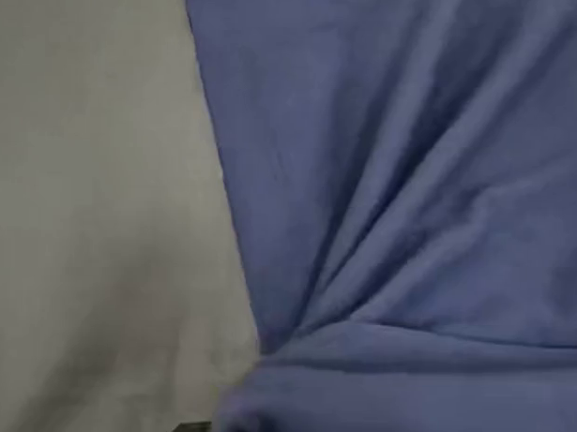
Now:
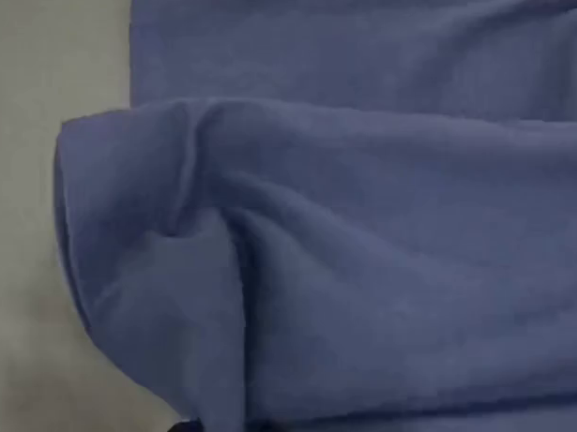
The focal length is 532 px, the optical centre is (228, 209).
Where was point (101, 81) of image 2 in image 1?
out of view
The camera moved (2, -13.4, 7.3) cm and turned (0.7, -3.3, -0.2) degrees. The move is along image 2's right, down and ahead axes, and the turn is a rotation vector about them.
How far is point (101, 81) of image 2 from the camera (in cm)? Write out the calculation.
Same point in image 1: out of view, so can't triangulate
Depth by eye ≈ 22.4 cm
